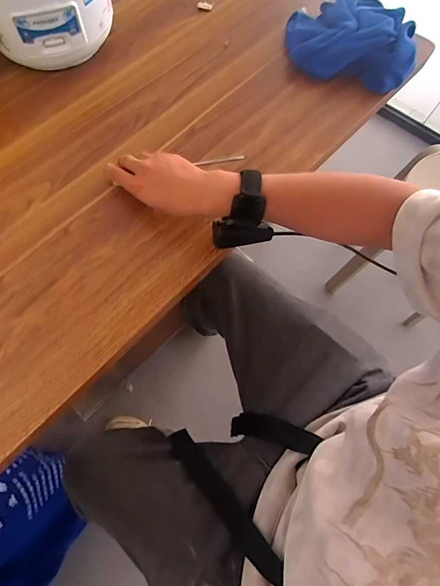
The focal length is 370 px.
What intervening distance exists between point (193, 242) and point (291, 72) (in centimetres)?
34.3

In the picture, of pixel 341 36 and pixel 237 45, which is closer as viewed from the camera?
pixel 341 36

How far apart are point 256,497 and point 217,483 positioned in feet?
0.213

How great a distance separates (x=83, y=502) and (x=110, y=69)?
685 mm

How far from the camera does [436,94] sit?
4.188 ft

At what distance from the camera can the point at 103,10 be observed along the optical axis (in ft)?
1.682

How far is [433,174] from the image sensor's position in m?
0.914

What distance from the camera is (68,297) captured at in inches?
17.20

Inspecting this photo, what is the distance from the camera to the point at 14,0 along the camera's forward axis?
425 mm

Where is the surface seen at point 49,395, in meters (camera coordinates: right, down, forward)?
(-0.189, 0.110, 0.408)

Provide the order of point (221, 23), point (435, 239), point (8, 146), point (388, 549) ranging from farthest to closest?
1. point (221, 23)
2. point (8, 146)
3. point (435, 239)
4. point (388, 549)

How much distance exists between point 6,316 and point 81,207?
0.166 metres

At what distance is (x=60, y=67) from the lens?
55.4 cm

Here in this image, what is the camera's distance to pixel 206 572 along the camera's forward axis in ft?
1.682

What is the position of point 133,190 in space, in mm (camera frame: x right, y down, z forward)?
(-107, -127, 427)

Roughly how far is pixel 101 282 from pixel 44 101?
1.152 feet

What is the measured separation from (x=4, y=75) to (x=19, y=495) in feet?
2.747

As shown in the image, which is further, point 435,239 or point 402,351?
point 402,351

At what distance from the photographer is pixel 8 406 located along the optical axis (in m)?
0.401

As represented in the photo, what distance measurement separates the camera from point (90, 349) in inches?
16.71

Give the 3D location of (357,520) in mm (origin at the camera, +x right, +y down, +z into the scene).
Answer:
(106, 177, 339)

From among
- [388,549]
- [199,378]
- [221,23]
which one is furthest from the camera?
[199,378]

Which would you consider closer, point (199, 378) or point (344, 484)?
point (344, 484)
